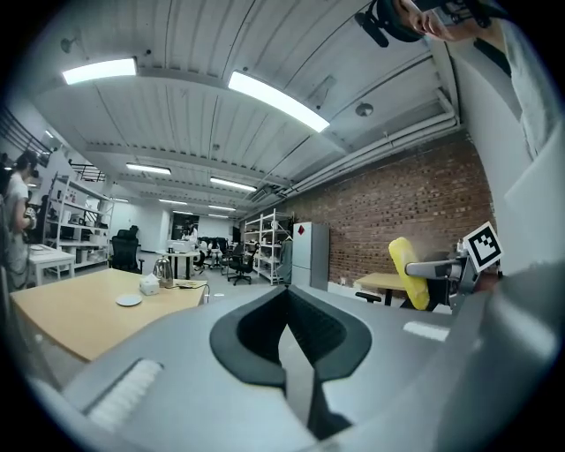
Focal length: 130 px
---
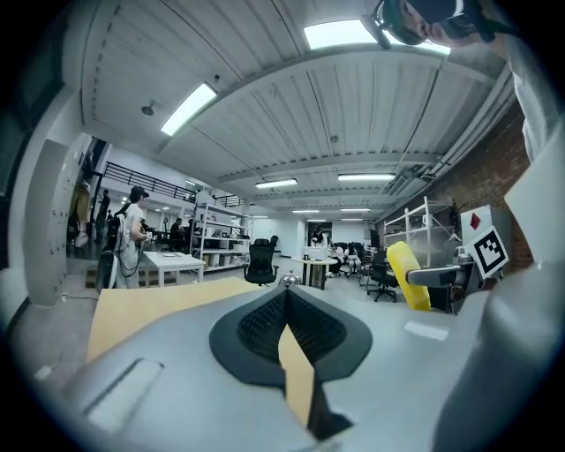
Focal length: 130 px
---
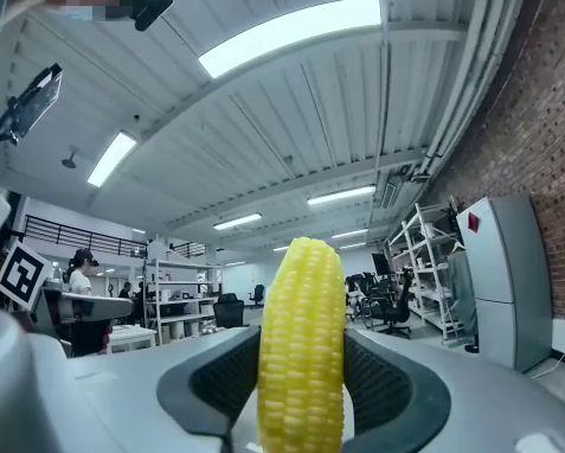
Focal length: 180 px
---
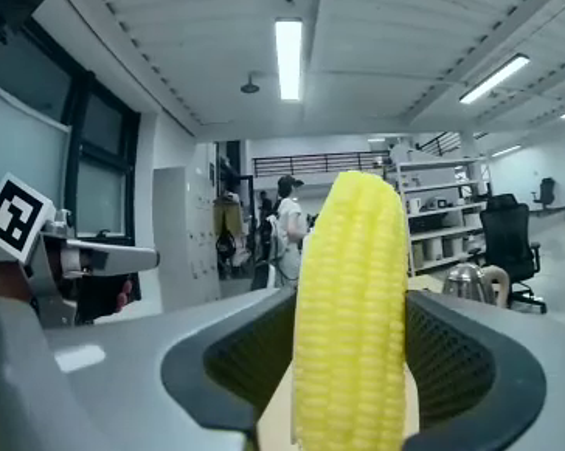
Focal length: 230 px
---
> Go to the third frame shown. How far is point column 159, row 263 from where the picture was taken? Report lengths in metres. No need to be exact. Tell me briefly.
Point column 159, row 263 sits about 3.4 m away.
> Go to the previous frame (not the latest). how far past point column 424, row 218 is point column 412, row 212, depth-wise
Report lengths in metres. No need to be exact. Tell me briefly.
About 1.3 m further away.
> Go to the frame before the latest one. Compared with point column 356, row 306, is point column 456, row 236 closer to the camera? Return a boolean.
true
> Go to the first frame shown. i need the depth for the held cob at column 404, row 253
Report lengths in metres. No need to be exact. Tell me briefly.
The depth is 0.2 m.
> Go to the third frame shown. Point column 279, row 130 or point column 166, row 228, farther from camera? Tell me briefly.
It's point column 166, row 228.
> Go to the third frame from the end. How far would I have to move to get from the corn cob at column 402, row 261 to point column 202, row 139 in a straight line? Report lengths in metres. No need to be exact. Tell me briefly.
About 3.0 m, straight-line.
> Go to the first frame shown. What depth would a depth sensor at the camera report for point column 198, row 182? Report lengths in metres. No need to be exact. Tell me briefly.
The camera is 3.9 m from point column 198, row 182.
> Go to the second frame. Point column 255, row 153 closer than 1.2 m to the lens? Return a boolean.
false
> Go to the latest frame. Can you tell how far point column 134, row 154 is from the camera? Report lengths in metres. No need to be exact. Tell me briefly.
It's 2.7 m away.
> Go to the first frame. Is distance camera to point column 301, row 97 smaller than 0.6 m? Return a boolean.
false
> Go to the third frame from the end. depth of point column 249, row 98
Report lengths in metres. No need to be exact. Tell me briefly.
Roughly 1.3 m.
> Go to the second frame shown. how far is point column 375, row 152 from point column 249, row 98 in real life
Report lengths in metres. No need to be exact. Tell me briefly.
That's roughly 2.4 m.
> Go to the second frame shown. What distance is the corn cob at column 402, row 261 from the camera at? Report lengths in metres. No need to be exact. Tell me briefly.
I'd say 0.2 m.
